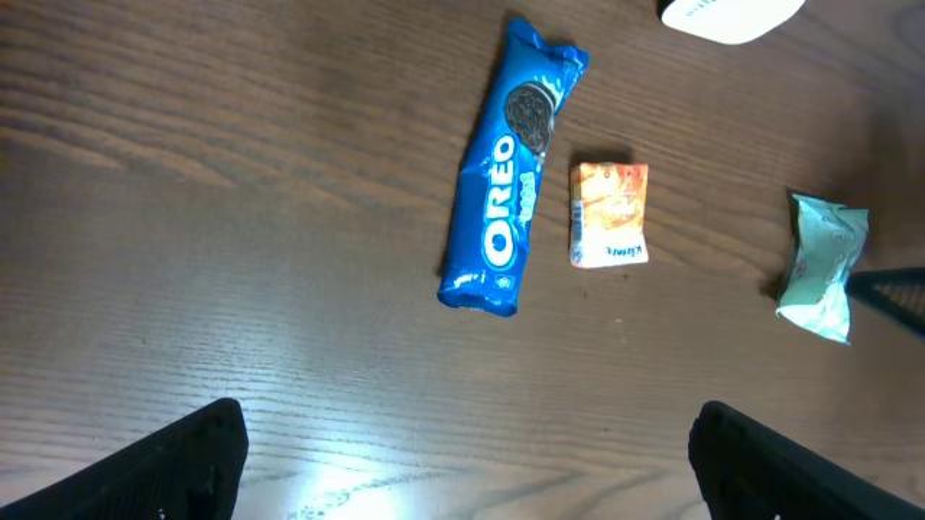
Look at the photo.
Operator: which direction does the orange packet seen at (609, 185) need to be dragged to reach the mint-green packet seen at (833, 224), right or left? Format: JSON
Robot: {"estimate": "right"}
Operator: Looking at this image, is the barcode placed to the right or the left of the mint-green packet seen at (833, 224)? Format: JSON
Robot: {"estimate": "left"}
Operator: Where the blue Oreo pack seen at (544, 67) currently is, that's where the mint-green packet seen at (833, 224) should go; what's the move in the camera's left/right, up/down and forward/back directions? Report lengths in cm. Use signs: + is right and down and forward. Format: JSON
Robot: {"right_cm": -27.6, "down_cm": -9.6, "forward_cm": -10.4}
Operator: Which way in the image, up or down, should the robot move the barcode to put it at the blue Oreo pack? Format: JSON
Robot: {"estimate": "up"}
Operator: Take the orange packet seen at (609, 185) as the reference point: in the frame, is the blue Oreo pack up or down from it? Format: JSON
Robot: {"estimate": "up"}
